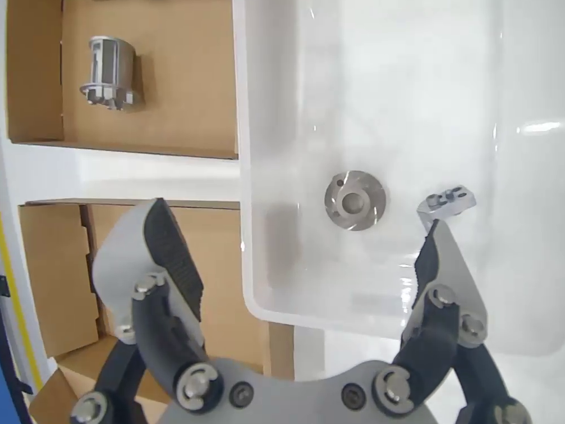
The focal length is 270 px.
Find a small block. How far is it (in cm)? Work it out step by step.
Pixel: (447, 203)
Opposite edges: (420, 218), (469, 190)
Span in pixels = √((469 - 420)² + (218 - 190)²) = 56 px
Real span ≈ 4.3 cm
Depth = focal length · real span / span in pixels = 270 · 4.3 / 56 = 20.7 cm
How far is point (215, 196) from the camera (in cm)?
29.7
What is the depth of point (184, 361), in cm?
6.7
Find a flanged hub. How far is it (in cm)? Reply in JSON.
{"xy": [356, 200], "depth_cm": 23.3}
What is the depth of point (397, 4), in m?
0.216
